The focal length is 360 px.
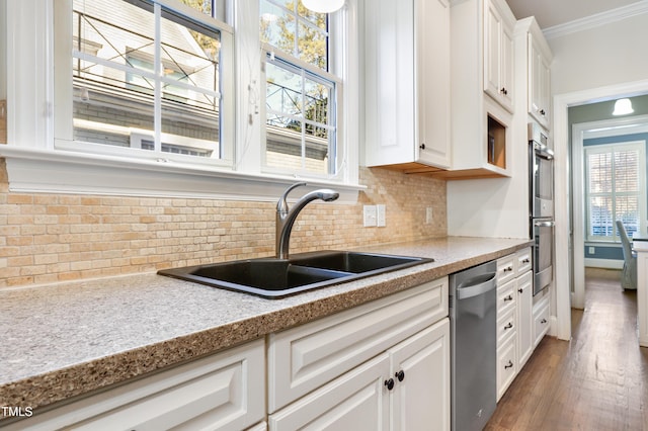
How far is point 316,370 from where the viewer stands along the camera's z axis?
815 mm

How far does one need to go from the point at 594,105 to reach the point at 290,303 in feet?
19.3

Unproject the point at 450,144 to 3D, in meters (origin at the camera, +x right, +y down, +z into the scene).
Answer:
(0.82, -0.46, 2.31)

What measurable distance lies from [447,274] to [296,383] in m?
0.80

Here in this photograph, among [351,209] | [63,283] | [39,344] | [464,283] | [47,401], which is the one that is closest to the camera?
[47,401]

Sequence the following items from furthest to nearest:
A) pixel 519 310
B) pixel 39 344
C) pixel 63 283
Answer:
1. pixel 519 310
2. pixel 63 283
3. pixel 39 344

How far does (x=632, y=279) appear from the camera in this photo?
474 centimetres

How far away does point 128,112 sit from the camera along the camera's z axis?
1198 mm

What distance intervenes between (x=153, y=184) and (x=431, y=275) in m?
0.97

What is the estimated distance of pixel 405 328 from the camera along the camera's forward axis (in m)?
1.14

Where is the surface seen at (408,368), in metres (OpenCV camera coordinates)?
(0.27, 0.49, 1.14)

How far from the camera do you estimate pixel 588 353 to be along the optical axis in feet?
9.01

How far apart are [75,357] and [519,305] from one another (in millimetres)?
2447

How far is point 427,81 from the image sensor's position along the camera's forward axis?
2.01 metres

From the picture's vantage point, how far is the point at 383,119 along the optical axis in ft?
6.60

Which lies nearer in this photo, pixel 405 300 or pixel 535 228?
pixel 405 300

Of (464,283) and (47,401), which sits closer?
(47,401)

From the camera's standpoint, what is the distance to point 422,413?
1231 mm

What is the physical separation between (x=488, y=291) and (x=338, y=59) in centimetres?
144

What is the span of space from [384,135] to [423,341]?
3.89 feet

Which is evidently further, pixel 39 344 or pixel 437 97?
pixel 437 97

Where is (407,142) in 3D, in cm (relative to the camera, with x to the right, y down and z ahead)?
(45, -39, 192)

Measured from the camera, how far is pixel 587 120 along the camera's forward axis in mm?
4938
